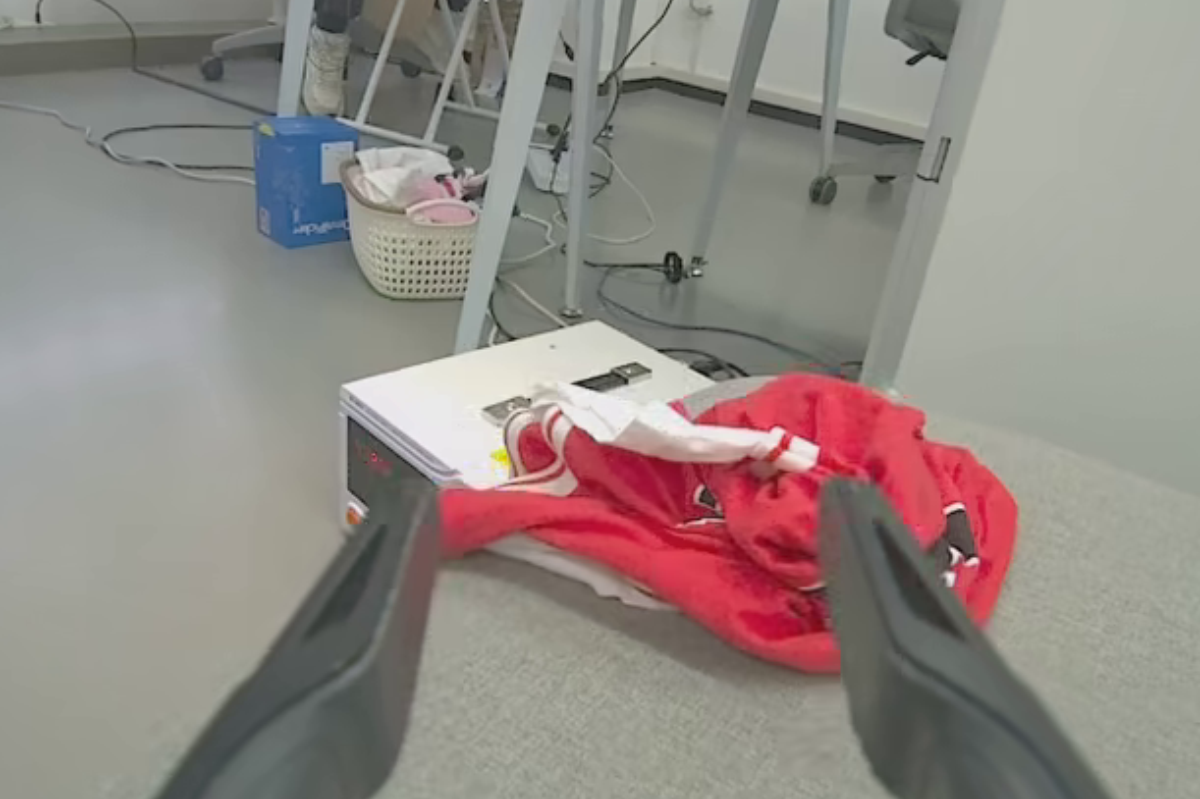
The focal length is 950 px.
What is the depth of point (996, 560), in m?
0.376
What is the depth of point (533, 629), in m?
0.340
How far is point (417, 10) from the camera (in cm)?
240.0
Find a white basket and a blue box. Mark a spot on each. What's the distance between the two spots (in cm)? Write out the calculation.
White basket: pixel (409, 254), depth ≈ 143.0 cm
Blue box: pixel (305, 146), depth ≈ 156.2 cm
Gap in the image plane ≈ 28.3 cm
Depth gap = 156.2 − 143.0 = 13.2 cm
Total distance = √(gap in the image plane² + depth gap²) = √(28.3² + 13.2²) = 31.2 cm
